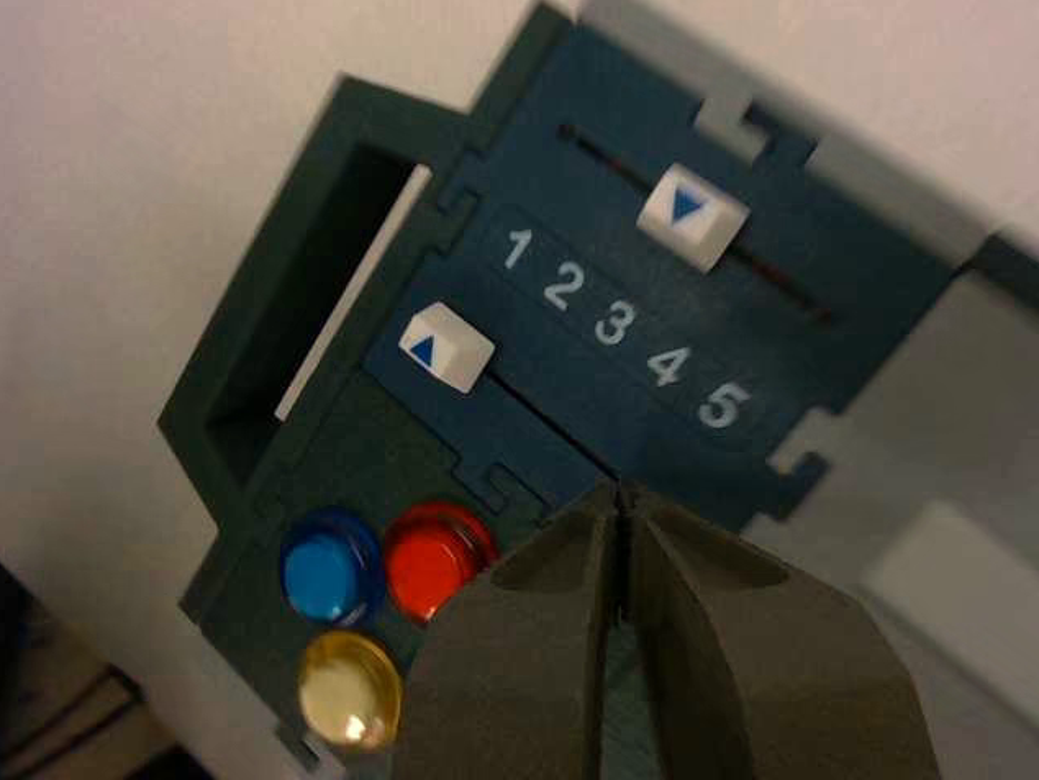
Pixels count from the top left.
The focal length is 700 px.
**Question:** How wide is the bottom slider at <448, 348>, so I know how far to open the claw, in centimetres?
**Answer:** 1.4

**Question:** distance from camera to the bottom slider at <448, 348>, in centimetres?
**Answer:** 15.4

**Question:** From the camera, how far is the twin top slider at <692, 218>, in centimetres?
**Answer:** 13.4

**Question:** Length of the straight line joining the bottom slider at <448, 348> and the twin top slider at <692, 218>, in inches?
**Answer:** 2.3

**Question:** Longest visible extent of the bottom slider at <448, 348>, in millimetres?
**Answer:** 20

